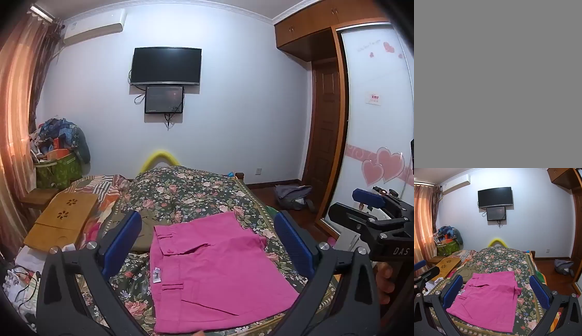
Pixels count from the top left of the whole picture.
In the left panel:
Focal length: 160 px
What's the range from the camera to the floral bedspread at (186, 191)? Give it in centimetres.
80.6 centimetres.
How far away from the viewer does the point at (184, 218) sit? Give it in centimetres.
57.6 centimetres.
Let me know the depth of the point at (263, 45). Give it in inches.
60.9 inches.
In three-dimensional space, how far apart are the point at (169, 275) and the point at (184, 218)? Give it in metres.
0.289 metres.
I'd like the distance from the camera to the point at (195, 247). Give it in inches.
15.5 inches.
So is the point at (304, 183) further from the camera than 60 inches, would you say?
Yes.
